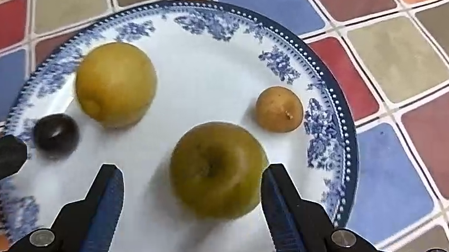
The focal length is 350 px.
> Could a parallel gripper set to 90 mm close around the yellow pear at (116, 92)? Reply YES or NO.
YES
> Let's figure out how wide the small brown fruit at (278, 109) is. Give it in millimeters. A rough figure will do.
Close to 28 mm.
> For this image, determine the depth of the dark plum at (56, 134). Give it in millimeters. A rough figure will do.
About 188 mm.
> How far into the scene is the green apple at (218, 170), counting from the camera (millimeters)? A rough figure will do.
Its depth is about 148 mm.
